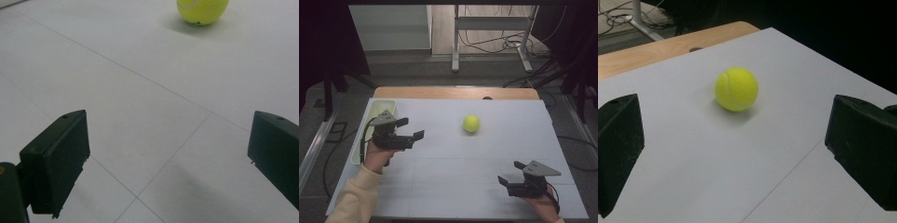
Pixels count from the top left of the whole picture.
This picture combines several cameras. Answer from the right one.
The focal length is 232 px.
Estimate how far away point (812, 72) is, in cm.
51.0
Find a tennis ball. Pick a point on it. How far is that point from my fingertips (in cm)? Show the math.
Where the fingertips would meet: pixel (730, 117), depth: about 10.8 cm
Tennis ball: pixel (736, 87), depth: about 32.6 cm
Ahead = object depth - fingertip depth = 32.6 - 10.8 = 21.8 cm
Right of the fingertips: about 1.9 cm
Down from the fingertips: about -5.2 cm
Distance = sqrt(ahead^2 + right^2 + down^2) = sqrt(21.8^2 + 1.9^2 + (-5.2)^2) = 22.5 cm
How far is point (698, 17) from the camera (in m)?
1.80
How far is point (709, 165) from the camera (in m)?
0.29
